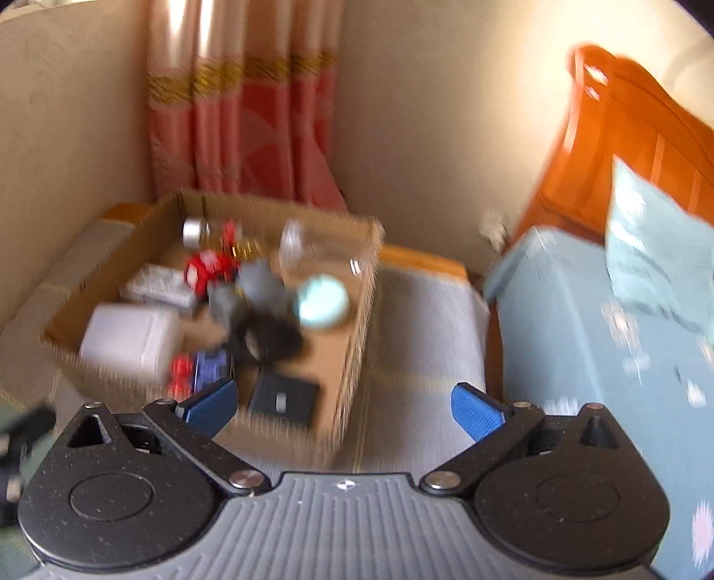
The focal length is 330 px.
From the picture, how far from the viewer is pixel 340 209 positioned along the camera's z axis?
38.02 inches

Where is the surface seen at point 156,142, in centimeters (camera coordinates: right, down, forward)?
(-33.0, -28.3, 45.5)

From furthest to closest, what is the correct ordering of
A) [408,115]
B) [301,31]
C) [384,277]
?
[408,115]
[301,31]
[384,277]

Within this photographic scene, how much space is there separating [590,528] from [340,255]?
357 mm

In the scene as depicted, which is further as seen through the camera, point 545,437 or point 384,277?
point 384,277

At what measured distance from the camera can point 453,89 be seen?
0.784 m

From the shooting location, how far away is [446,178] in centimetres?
99.9

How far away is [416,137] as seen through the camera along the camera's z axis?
91.8cm

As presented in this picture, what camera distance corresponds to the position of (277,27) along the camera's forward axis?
433 millimetres

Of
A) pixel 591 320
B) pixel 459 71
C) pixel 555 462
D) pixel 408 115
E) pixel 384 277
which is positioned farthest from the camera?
pixel 408 115

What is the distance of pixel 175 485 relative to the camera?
50 mm

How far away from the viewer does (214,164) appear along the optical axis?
1.603 feet

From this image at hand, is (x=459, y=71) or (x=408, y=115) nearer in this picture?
(x=459, y=71)

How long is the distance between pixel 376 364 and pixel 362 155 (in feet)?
2.817

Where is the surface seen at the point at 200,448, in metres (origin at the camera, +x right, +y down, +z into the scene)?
(-0.033, 0.032, 0.065)

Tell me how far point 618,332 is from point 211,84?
0.947 m

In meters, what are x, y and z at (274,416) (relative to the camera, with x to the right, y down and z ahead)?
(-0.055, 0.084, 0.238)

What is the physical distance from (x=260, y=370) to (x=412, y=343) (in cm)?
15.8

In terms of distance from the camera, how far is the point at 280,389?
10.02 inches

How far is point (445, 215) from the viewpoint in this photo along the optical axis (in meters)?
1.097

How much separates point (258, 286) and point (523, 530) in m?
0.273

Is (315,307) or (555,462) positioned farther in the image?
(315,307)

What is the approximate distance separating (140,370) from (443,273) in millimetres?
365
